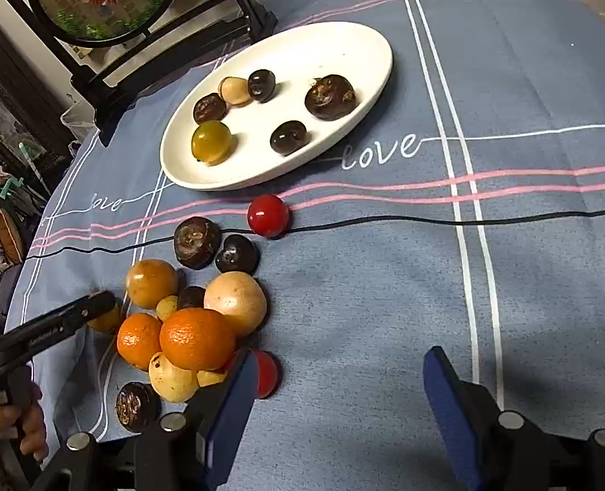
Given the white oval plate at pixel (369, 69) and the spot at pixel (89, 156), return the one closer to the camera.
white oval plate at pixel (369, 69)
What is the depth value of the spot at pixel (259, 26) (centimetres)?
43.2
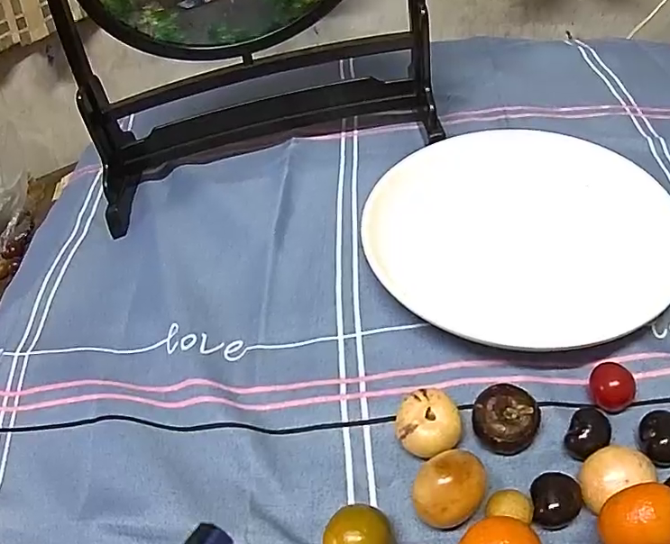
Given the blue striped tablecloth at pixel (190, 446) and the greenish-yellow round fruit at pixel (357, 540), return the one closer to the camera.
greenish-yellow round fruit
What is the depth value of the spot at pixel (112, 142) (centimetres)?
56.6
